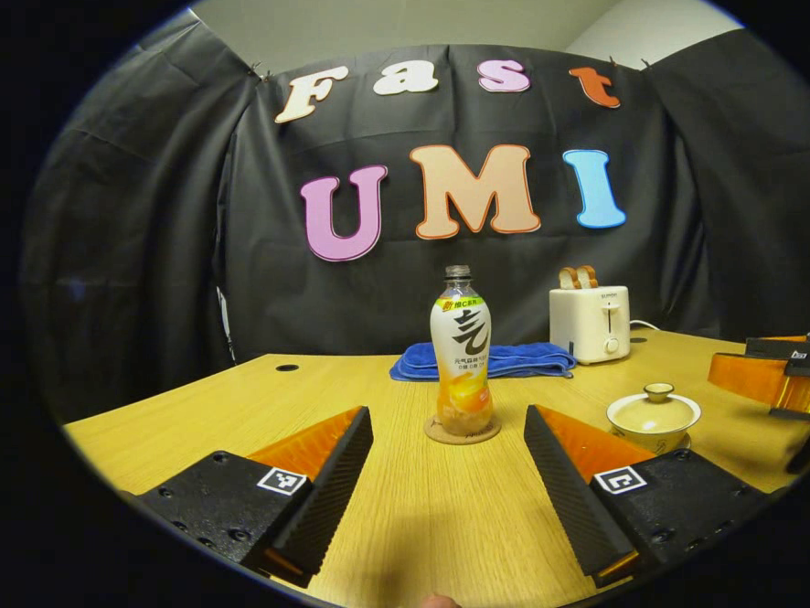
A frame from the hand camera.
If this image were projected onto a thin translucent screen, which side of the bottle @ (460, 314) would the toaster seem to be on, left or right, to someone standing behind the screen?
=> left
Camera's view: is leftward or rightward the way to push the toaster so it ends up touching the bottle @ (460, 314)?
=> leftward
